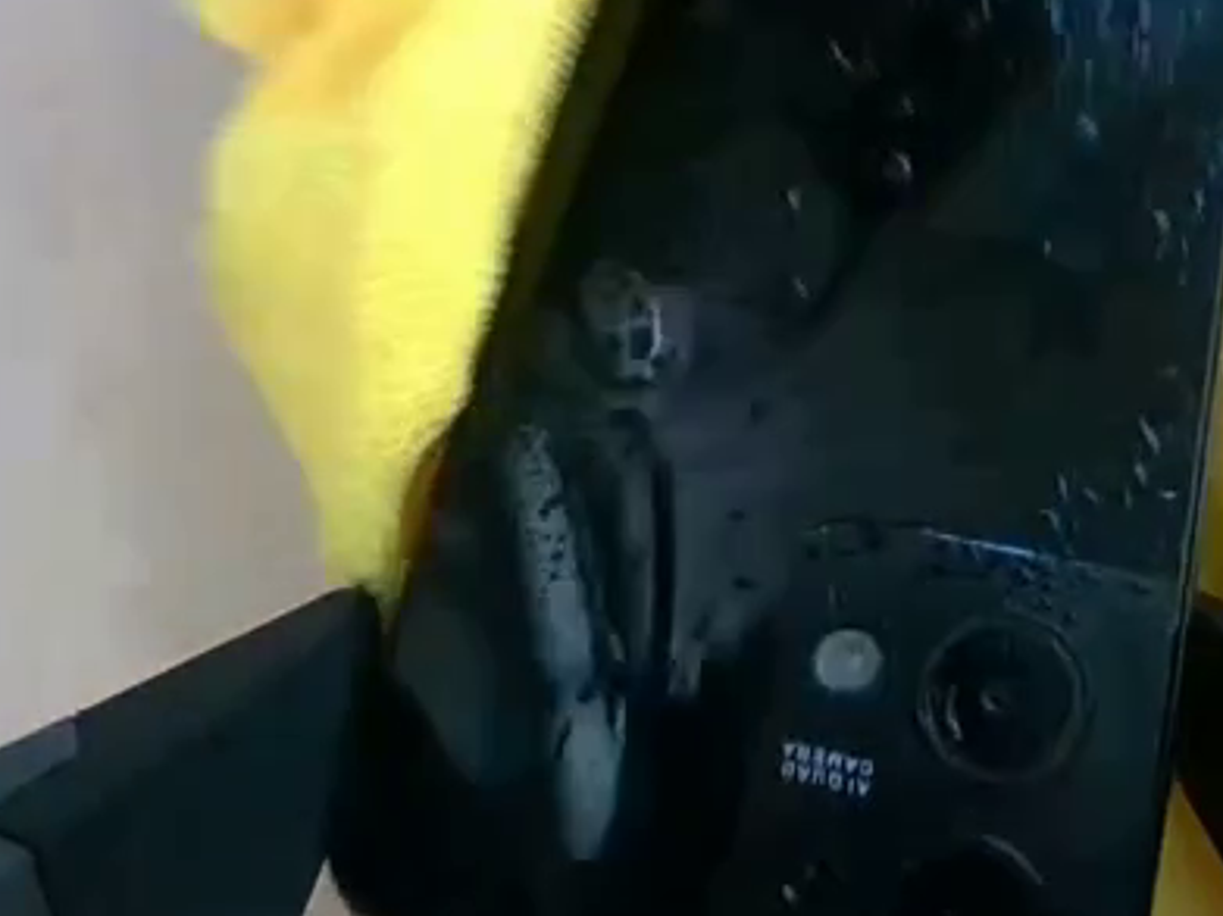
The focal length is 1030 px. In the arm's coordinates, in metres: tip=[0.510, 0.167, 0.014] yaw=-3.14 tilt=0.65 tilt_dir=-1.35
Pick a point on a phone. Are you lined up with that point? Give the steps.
Phone: pixel (758, 770)
Where the gripper would land if lowered straight down: (792, 644)
Error right in the picture ~ -0.002 m
Error up in the picture ~ -0.013 m
Picture right, in the arm's axes = (cos(yaw), sin(yaw)) = (cos(-3.14), sin(-3.14)) = (-1.000, -0.002)
Picture up, in the arm's axes = (-sin(yaw), cos(yaw)) = (0.002, -1.000)
Move = error right * picture right + error up * picture up = -0.002 * (-1.000, -0.002) + (-0.013) * (0.002, -1.000) = (0.002, 0.013) m
Target = tip + move = (0.510, 0.167) + (0.002, 0.013) = (0.512, 0.180) m
Length of the move = sqrt(0.002**2 + 0.013**2) = 0.013 m
Lined up (within 0.02 m)? 0.013 < 0.02, so yes
